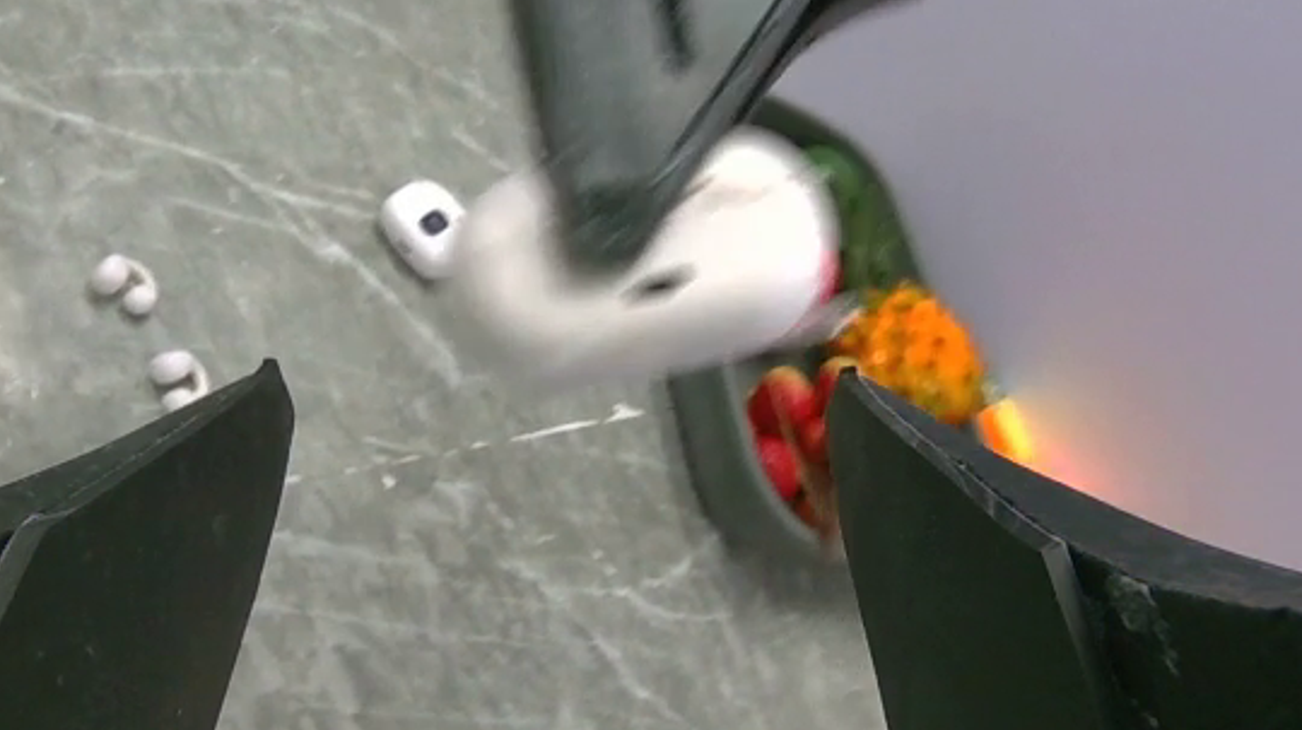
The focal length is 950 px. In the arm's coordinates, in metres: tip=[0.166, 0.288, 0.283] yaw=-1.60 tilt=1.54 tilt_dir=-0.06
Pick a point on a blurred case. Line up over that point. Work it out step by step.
Blurred case: pixel (649, 278)
Spot straight below the gripper: (113, 721)
Offset right in the image ~ 0.009 m
Offset up in the image ~ 0.020 m
Image right, in the arm's axes = (cos(yaw), sin(yaw)) = (cos(-1.60), sin(-1.60)) = (-0.029, -1.000)
Image up, in the arm's axes = (-sin(yaw), cos(yaw)) = (1.000, -0.029)
Move = offset right * image right + offset up * image up = 0.009 * (-0.029, -1.000) + 0.020 * (1.000, -0.029) = (0.020, -0.010) m
Target = tip + move = (0.166, 0.288) + (0.020, -0.010) = (0.186, 0.278) m
Distance to move = sqrt(0.020**2 + (-0.010)**2) = 0.022 m
Lined up before moving (within 0.02 m)? 0.022 >= 0.02, so no
